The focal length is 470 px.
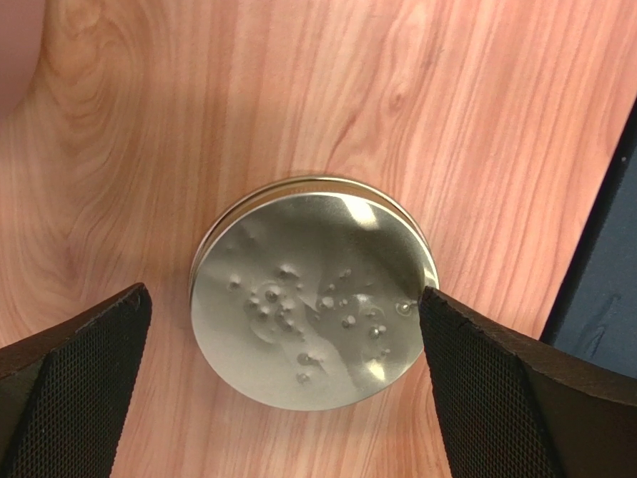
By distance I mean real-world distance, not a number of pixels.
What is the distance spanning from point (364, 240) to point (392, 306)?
2.6 centimetres

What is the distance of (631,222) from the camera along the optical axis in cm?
16.6

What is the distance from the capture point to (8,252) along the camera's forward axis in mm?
146

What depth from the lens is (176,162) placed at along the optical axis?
0.14 m

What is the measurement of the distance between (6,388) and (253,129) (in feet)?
0.31

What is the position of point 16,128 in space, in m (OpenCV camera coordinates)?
(-0.090, -0.033, 0.132)

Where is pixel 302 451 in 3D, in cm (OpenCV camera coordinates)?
(-0.7, 8.7, 19.0)

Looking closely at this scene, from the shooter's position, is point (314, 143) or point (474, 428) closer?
point (474, 428)

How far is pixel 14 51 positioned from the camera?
0.10 metres

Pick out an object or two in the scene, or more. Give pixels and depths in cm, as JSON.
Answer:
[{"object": "round metal lid", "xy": [314, 299], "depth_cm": 15.0}]

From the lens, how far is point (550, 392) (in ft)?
0.26

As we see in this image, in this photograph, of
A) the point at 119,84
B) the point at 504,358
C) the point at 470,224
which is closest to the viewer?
the point at 504,358

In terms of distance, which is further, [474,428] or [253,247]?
[253,247]

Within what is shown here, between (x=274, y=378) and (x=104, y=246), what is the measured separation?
0.240 ft

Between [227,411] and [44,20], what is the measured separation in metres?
0.15

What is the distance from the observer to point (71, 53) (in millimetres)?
127

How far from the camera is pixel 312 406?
0.17 meters

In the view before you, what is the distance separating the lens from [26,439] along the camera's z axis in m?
0.08
